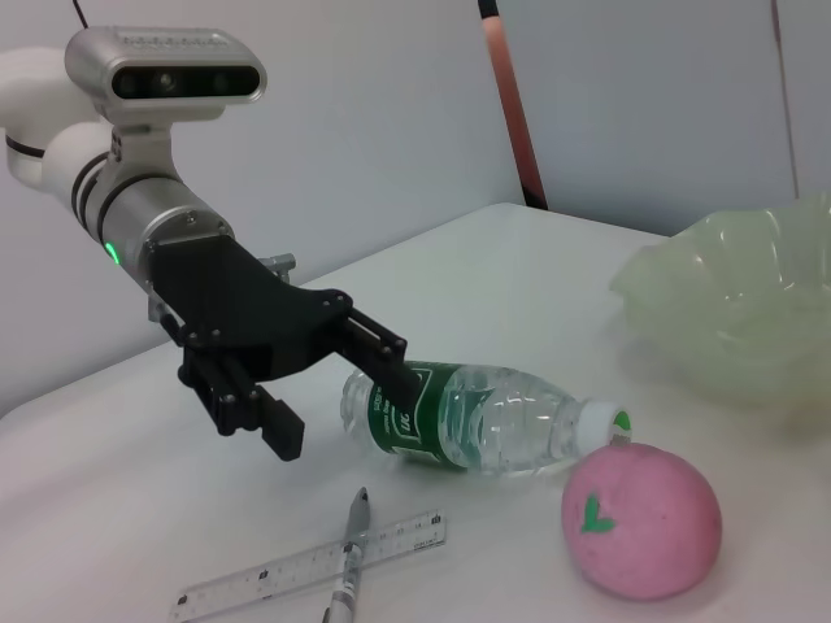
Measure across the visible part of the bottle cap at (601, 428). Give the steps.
Actual size ≈ 2.7 cm
Edges: (577, 428), (630, 428)
Size in pixels = 630 - 577 = 53 px
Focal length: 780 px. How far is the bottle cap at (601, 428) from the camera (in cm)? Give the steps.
Depth = focal length * actual size / size in pixels = 780 * 2.7 / 53 = 39.7 cm
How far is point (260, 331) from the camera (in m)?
0.362
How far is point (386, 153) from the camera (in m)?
0.882
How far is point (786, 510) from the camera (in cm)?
36.3
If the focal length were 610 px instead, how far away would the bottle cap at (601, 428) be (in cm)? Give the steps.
Depth = focal length * actual size / size in pixels = 610 * 2.7 / 53 = 31.1 cm
